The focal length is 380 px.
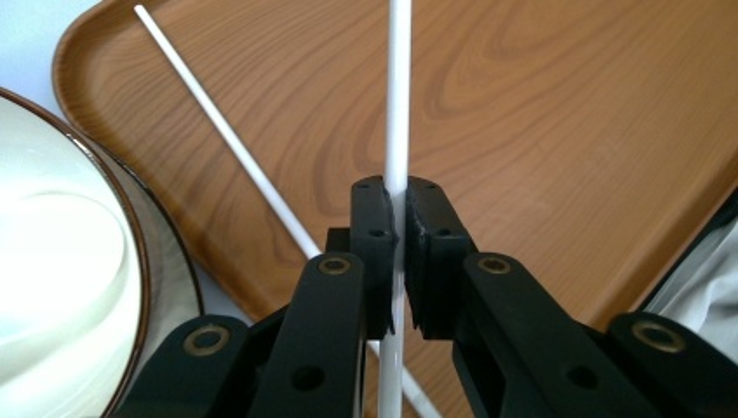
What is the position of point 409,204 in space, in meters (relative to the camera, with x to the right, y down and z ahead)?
(0.011, -0.001, 0.098)

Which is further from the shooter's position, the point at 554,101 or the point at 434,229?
the point at 554,101

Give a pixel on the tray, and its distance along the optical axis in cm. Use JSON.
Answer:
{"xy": [556, 131], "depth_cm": 20.1}

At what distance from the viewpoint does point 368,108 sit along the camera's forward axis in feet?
0.597

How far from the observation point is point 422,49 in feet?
0.623

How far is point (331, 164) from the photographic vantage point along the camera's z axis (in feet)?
0.579

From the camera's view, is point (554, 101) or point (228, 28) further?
point (554, 101)

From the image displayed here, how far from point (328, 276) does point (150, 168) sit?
12.8cm

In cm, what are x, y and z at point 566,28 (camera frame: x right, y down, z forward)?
(11.0, -10.0, 20.8)

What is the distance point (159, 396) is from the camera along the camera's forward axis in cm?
5.0

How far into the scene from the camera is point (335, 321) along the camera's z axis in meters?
0.061

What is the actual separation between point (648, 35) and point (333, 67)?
18.8 centimetres

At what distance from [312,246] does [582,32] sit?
19.0cm

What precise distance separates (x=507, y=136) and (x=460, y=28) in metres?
0.061

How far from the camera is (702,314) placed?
205 mm

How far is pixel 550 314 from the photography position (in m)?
0.061

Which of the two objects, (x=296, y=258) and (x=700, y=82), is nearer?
(x=296, y=258)

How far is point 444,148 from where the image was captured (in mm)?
188
